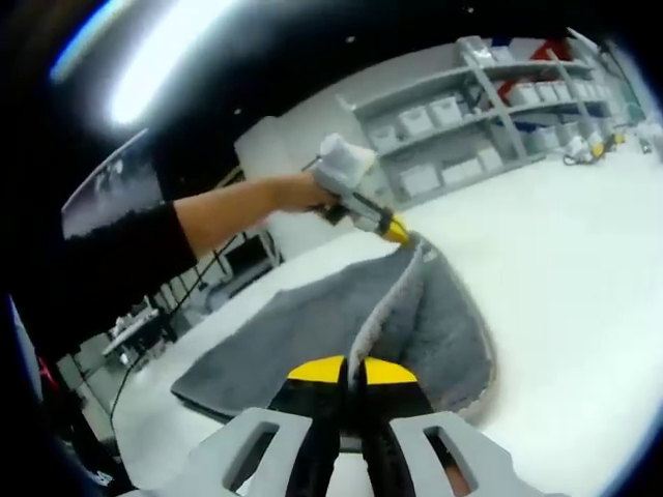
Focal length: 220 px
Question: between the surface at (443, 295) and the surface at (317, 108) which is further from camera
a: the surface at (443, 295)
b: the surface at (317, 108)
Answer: b

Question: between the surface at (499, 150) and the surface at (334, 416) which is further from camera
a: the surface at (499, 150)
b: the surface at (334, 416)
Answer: a

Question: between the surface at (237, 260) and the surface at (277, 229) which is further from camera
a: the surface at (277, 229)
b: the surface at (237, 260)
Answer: b

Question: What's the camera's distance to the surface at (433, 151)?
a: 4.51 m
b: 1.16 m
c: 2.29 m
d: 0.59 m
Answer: c

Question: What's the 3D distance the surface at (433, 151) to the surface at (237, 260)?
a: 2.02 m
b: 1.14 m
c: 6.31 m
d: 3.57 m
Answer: d

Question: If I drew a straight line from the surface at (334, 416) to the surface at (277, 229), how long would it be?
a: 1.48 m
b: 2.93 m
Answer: b

